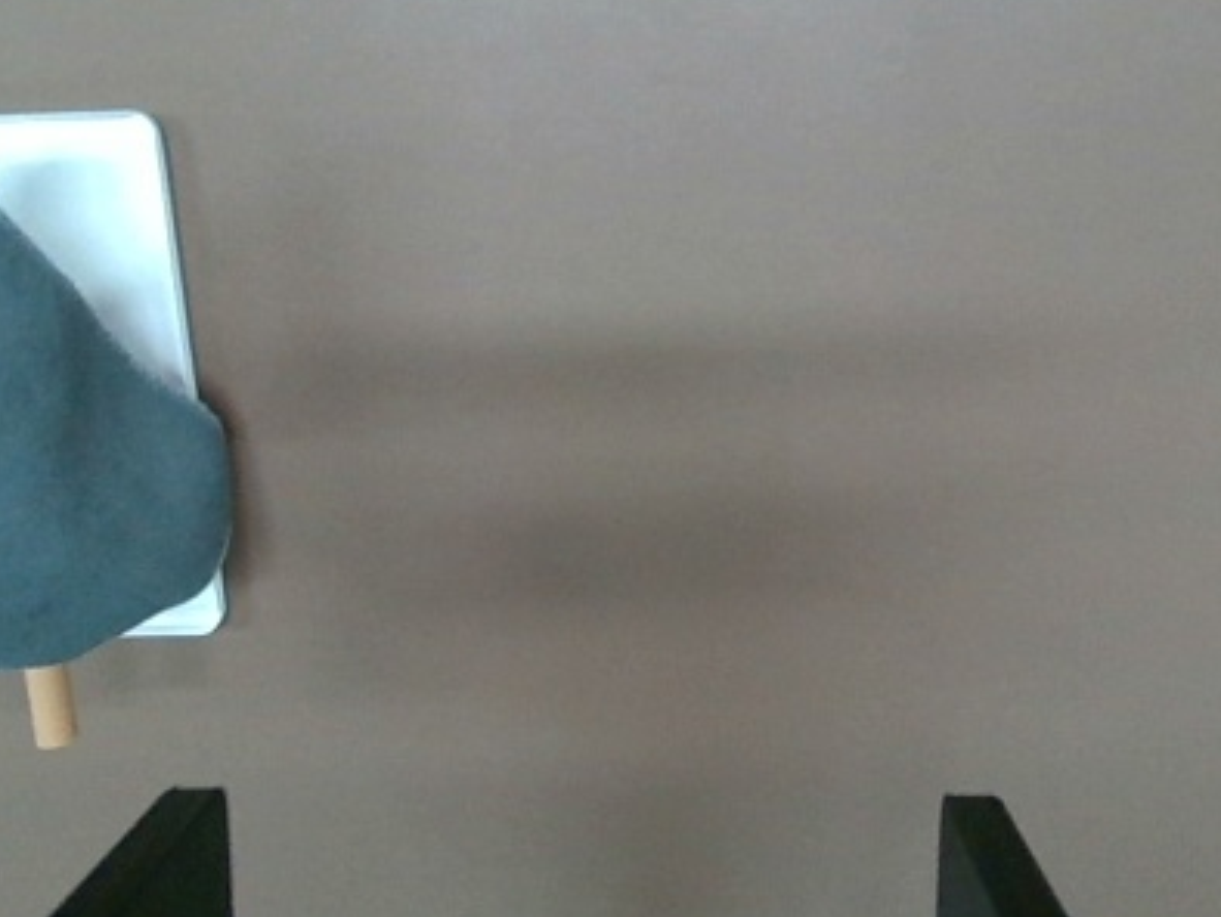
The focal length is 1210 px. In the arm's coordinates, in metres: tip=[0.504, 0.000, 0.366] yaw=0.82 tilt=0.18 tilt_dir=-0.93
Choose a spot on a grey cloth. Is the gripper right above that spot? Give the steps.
Grey cloth: at (13, 491)
Spot straight below the gripper: (669, 279)
Offset right in the picture ~ -0.228 m
Offset up in the picture ~ -0.047 m
Picture right, in the arm's axes = (cos(yaw), sin(yaw)) = (cos(0.82), sin(0.82)) = (0.682, 0.731)
Picture up, in the arm's axes = (-sin(yaw), cos(yaw)) = (-0.731, 0.682)
Move = offset right * picture right + offset up * picture up = -0.228 * (0.682, 0.731) + (-0.047) * (-0.731, 0.682) = (-0.121, -0.199) m
Target = tip + move = (0.504, 0.000) + (-0.121, -0.199) = (0.383, -0.199) m
Length of the move = sqrt((-0.121)**2 + (-0.199)**2) = 0.233 m
Lined up (within 0.02 m)? 0.233 >= 0.02, so no
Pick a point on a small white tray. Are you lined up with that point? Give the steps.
Small white tray: at (82, 178)
Spot straight below the gripper: (669, 279)
Offset right in the picture ~ -0.249 m
Offset up in the picture ~ 0.049 m
Picture right, in the arm's axes = (cos(yaw), sin(yaw)) = (cos(0.82), sin(0.82)) = (0.682, 0.731)
Picture up, in the arm's axes = (-sin(yaw), cos(yaw)) = (-0.731, 0.682)
Move = offset right * picture right + offset up * picture up = -0.249 * (0.682, 0.731) + 0.049 * (-0.731, 0.682) = (-0.206, -0.149) m
Target = tip + move = (0.504, 0.000) + (-0.206, -0.149) = (0.298, -0.149) m
Length of the move = sqrt((-0.206)**2 + (-0.149)**2) = 0.254 m
Lined up (within 0.02 m)? 0.254 >= 0.02, so no
